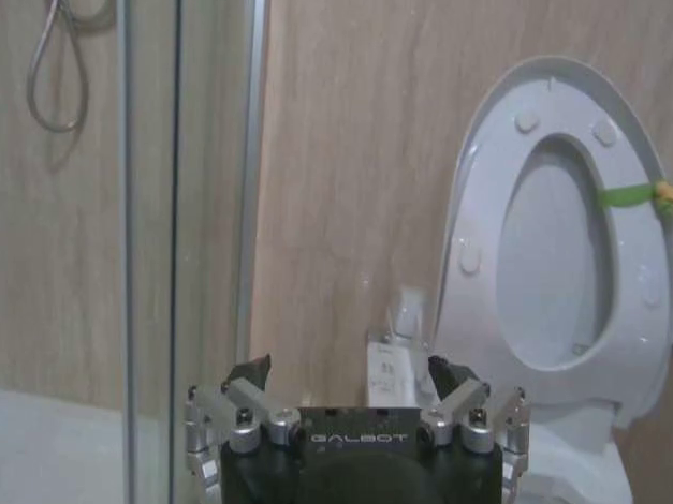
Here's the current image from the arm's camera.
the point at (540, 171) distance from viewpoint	644 millimetres
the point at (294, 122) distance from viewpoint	916 millimetres
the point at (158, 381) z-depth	535 millimetres
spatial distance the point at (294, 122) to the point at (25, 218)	770 millimetres
